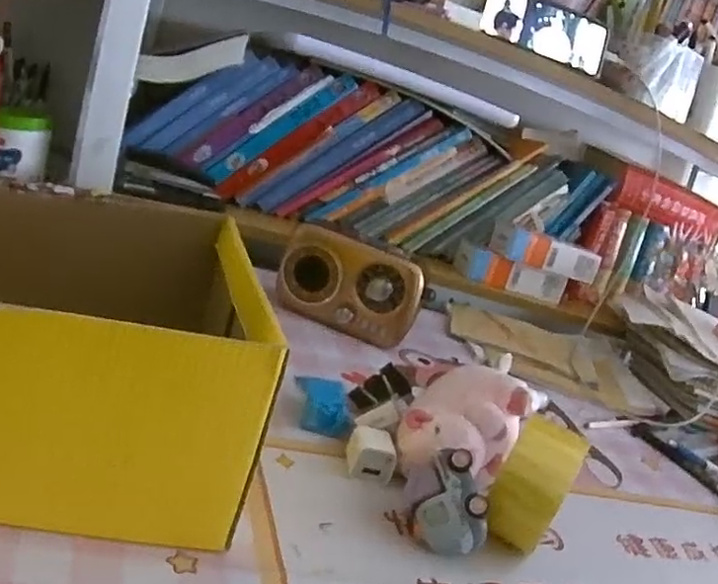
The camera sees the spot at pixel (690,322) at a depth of 89.0 centimetres.
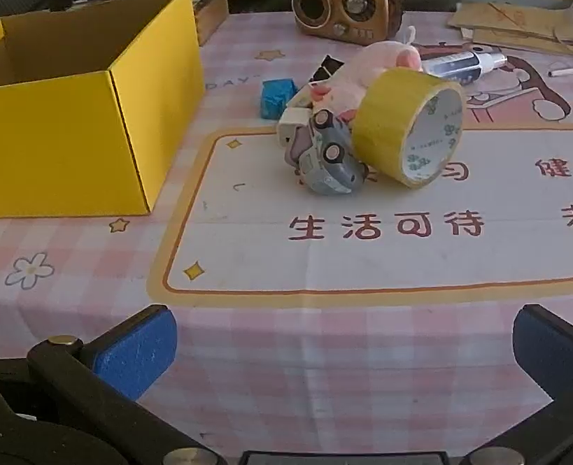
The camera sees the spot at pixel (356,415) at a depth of 33.5 centimetres.
